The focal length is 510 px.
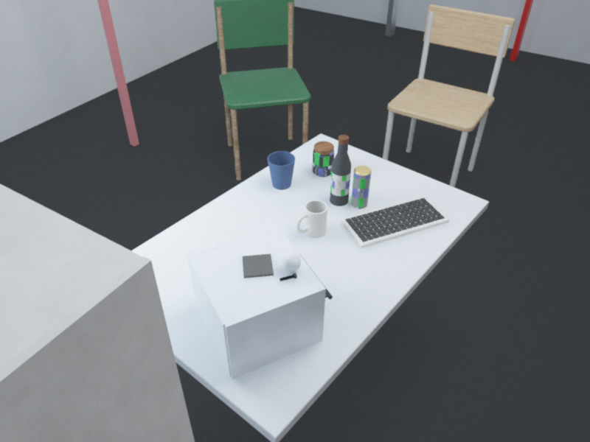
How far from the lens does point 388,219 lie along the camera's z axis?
1.531m

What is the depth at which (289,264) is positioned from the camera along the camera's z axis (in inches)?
43.42

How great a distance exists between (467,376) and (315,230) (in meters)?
0.886

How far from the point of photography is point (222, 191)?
2.766 metres

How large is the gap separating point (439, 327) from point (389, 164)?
716mm

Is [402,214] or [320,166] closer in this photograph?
[402,214]

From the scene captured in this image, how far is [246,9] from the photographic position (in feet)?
8.760

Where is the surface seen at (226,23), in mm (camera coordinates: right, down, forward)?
(-364, -1045, 2689)

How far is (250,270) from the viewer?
1123mm

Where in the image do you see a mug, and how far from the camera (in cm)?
(314, 220), 144.8 cm

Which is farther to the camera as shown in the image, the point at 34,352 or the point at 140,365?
the point at 140,365

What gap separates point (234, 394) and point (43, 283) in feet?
2.781

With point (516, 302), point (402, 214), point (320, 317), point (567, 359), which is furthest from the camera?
point (516, 302)

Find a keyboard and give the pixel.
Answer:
(393, 222)

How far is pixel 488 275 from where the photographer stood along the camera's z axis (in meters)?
2.275

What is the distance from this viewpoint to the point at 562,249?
2.411 meters

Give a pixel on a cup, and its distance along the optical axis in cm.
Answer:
(281, 172), 162.3 cm

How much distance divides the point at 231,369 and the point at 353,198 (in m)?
0.697

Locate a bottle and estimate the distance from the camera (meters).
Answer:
[341, 174], 1.533 meters

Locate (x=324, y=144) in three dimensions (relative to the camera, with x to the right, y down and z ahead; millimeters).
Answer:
(100, -255, 1701)

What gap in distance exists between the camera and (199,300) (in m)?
1.203
